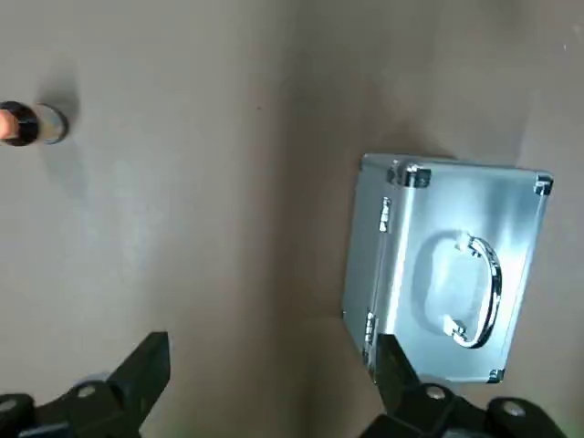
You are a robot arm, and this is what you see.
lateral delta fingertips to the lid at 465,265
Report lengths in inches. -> Estimate: 7.2in to the right.
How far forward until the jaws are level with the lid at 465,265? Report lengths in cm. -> Something like 21.2cm.
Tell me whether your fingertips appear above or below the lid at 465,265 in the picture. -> In the picture, the fingertips are below the lid at 465,265.
